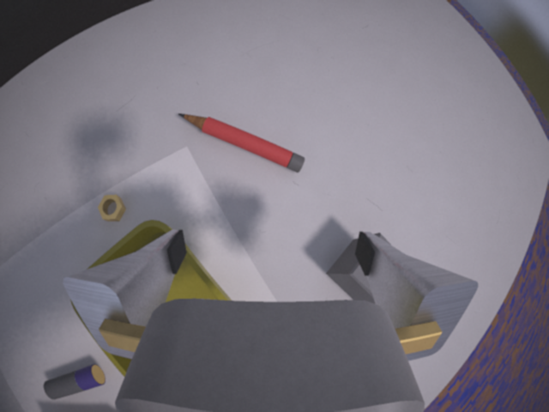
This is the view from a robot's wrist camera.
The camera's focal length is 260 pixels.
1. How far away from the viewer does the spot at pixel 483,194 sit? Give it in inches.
10.5 inches
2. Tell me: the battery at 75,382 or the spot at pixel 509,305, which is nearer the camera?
The battery at 75,382
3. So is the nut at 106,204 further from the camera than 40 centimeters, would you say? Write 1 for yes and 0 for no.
0
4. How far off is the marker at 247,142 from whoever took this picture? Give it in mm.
201 millimeters
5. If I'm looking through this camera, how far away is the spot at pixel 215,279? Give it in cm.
18.4 centimeters
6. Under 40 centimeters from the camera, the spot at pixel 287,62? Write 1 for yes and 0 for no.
1
